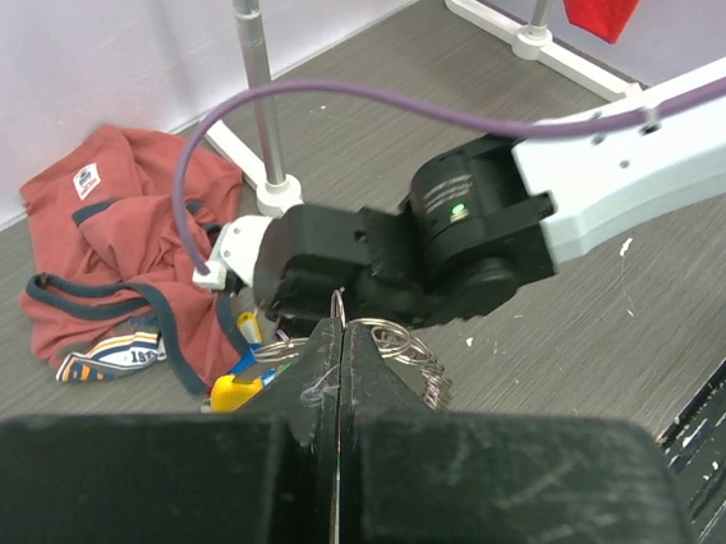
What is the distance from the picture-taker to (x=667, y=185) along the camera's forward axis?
231 mm

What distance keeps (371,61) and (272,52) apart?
6.19 inches

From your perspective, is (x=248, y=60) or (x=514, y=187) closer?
(x=514, y=187)

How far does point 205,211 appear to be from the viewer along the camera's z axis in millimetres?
619

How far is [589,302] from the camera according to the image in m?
0.57

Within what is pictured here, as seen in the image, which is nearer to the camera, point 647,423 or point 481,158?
point 481,158

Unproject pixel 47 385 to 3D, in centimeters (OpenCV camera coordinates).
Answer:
(-34.1, 12.3, 52.5)

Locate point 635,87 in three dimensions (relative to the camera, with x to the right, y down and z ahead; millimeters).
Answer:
(389, -264, 723)

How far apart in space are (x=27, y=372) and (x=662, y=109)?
617 millimetres

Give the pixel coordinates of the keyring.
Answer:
[339, 304]

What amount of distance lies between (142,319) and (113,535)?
1.771 feet

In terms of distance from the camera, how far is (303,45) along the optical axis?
2.664 feet

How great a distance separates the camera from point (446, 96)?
75.8cm

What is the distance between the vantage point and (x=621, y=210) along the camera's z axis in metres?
0.24

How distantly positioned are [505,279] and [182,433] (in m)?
0.22

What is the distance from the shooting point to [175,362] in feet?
1.68

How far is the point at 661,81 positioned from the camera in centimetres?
79.9

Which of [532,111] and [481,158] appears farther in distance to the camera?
[532,111]
